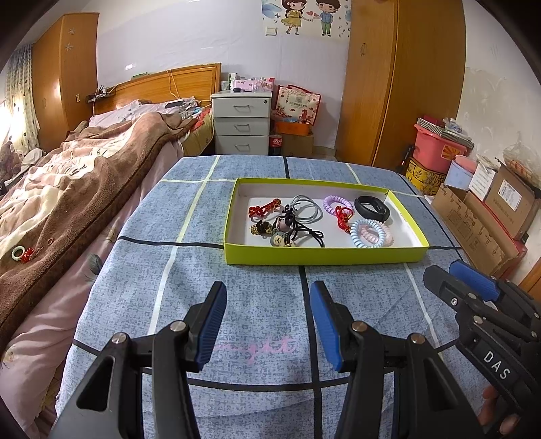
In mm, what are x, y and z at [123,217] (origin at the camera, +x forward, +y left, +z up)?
(483, 402, 41)

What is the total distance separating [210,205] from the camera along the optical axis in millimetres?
318

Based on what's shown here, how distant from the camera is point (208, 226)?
0.281m

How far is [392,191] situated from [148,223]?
1.558 ft

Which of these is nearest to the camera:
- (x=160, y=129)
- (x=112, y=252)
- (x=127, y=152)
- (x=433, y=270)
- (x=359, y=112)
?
(x=433, y=270)

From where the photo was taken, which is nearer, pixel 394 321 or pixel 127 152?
pixel 394 321

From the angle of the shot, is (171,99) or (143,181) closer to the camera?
(143,181)

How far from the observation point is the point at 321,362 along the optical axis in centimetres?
15.5

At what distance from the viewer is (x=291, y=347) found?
0.168 meters

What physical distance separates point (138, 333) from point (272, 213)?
0.785ft

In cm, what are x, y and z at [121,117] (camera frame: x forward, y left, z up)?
(120.4, 120.2, 95.7)

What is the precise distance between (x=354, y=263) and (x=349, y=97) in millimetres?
1584

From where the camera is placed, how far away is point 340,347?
0.068m

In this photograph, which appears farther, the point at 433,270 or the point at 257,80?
the point at 257,80

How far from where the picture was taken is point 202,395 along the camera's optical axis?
126 millimetres

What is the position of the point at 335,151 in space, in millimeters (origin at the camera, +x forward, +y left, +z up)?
(1760, -639, 757)

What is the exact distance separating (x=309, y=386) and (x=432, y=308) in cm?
18.7

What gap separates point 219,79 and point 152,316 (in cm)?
177.9

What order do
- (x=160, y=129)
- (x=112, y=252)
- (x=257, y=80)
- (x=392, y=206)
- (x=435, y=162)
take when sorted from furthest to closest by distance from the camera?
(x=257, y=80)
(x=435, y=162)
(x=160, y=129)
(x=392, y=206)
(x=112, y=252)

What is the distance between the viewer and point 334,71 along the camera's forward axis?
1302 millimetres

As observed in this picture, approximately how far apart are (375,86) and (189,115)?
1238mm

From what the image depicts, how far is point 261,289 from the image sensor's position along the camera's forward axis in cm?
21.4

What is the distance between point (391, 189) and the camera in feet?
1.312
